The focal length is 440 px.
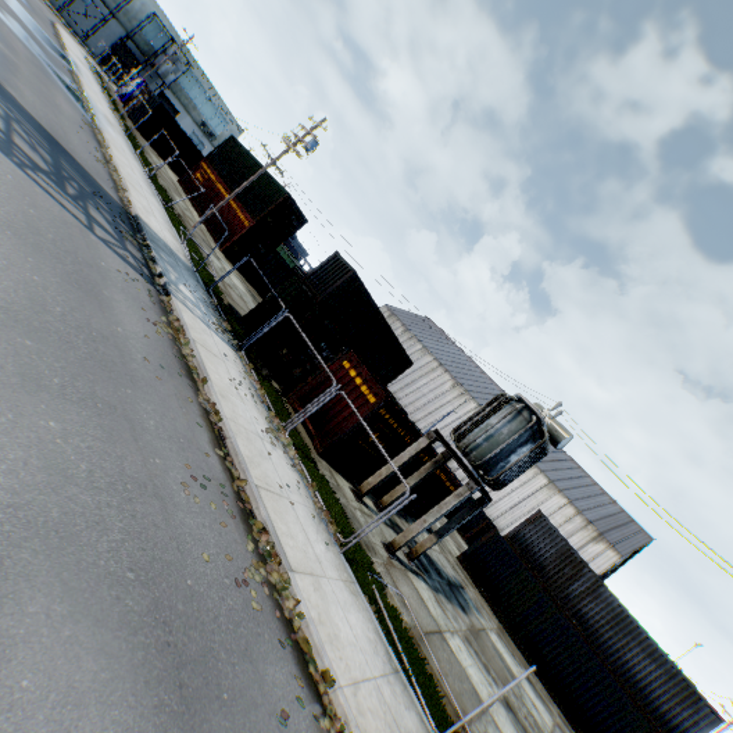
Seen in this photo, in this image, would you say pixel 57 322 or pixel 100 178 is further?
pixel 100 178

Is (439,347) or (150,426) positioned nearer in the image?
(150,426)

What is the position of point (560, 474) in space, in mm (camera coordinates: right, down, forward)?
(24177, 13546, 56414)

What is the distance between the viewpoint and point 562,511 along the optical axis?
167 feet

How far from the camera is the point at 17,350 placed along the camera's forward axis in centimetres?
557

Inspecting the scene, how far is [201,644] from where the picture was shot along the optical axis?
4.93 m

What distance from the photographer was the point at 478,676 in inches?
523

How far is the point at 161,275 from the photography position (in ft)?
43.4

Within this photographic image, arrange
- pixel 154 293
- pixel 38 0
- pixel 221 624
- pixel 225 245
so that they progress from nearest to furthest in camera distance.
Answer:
pixel 221 624, pixel 154 293, pixel 225 245, pixel 38 0

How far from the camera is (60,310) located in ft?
23.4

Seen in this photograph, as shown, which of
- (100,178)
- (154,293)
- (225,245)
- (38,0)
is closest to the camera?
(154,293)

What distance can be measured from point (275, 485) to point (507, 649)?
17856mm

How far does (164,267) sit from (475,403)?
2057 inches

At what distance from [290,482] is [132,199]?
13.2m

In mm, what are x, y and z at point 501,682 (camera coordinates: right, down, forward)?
(4652, 10930, 15434)

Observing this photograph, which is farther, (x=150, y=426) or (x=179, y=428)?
(x=179, y=428)

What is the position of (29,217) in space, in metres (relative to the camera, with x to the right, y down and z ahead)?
(-6.59, -2.91, 8.49)

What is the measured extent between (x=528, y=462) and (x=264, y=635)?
11246mm

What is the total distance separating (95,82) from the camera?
110ft

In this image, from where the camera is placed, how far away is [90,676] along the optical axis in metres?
3.63

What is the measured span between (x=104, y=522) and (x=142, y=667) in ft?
5.17

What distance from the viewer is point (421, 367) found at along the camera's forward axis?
2608 inches

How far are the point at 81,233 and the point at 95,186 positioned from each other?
515 centimetres
